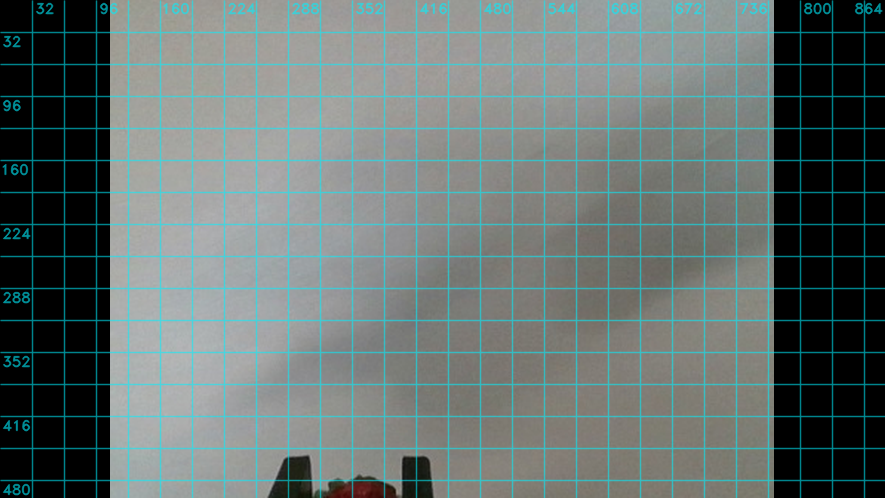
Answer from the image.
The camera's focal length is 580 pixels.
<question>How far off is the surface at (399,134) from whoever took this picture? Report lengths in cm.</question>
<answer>roughly 24.4 centimeters</answer>
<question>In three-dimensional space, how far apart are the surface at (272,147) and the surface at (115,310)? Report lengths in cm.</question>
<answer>roughly 14.6 centimeters</answer>
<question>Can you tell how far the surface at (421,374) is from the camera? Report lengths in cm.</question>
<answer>roughly 27.6 centimeters</answer>
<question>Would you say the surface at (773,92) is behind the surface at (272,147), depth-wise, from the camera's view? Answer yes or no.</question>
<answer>no</answer>
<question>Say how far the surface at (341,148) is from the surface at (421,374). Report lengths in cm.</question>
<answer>roughly 11.3 centimeters</answer>
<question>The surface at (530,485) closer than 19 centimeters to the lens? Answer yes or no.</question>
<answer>no</answer>
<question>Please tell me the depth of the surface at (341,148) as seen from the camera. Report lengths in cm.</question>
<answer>roughly 25.2 centimeters</answer>
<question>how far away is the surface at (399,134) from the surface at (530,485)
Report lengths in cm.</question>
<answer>roughly 18.0 centimeters</answer>
